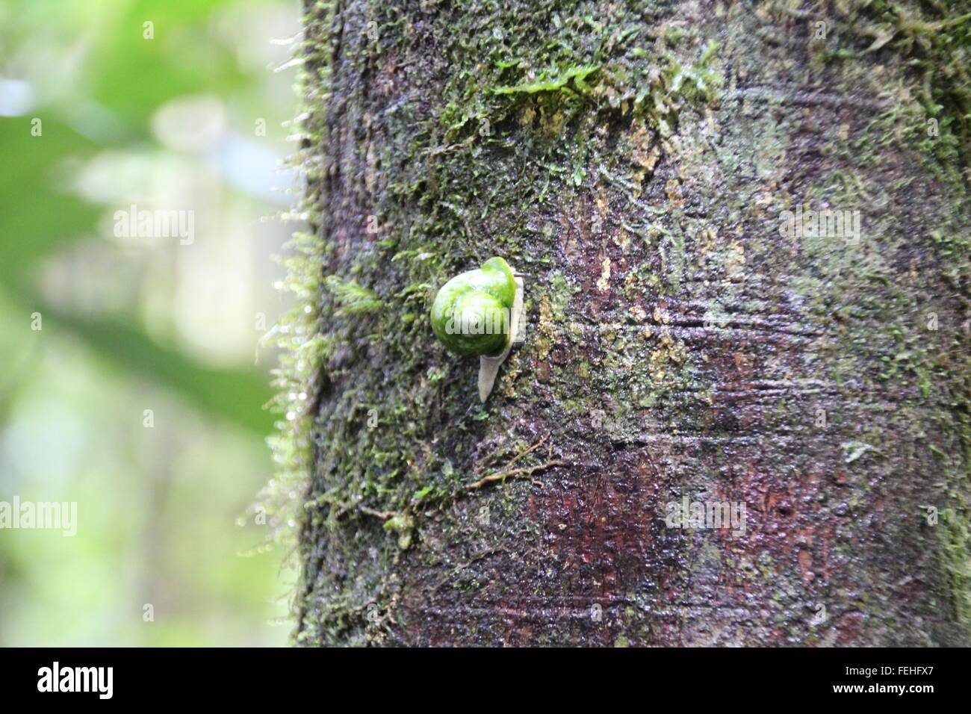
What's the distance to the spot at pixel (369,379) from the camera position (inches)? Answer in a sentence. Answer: By my estimate, the spot at pixel (369,379) is 13.9 inches from the camera.
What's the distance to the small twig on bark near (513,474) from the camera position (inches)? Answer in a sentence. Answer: By my estimate, the small twig on bark near (513,474) is 12.3 inches from the camera.
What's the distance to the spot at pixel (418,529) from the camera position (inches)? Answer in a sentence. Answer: By my estimate, the spot at pixel (418,529) is 12.9 inches from the camera.
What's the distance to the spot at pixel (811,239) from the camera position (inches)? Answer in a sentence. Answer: By my estimate, the spot at pixel (811,239) is 12.0 inches from the camera.
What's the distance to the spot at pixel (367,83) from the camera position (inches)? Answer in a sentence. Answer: By my estimate, the spot at pixel (367,83) is 14.1 inches from the camera.
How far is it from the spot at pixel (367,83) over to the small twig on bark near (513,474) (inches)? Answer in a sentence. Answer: The spot at pixel (367,83) and the small twig on bark near (513,474) are 6.1 inches apart.
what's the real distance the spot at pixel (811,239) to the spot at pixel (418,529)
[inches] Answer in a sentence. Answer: In the real scene, the spot at pixel (811,239) and the spot at pixel (418,529) are separated by 6.3 inches, point to point.
